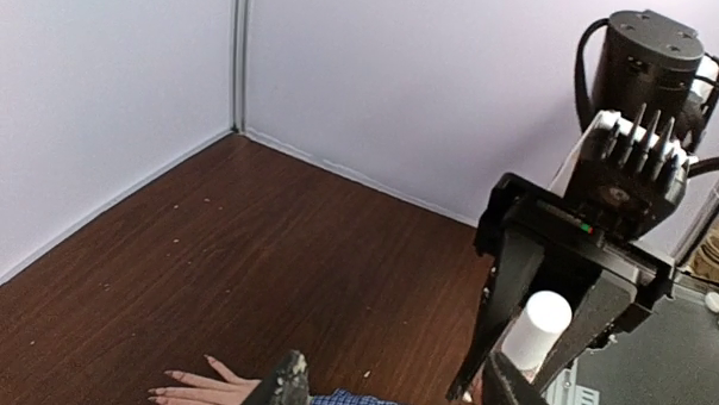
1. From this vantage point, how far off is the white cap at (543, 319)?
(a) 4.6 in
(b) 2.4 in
a
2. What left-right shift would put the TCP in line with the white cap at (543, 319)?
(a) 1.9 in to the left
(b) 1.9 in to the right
b
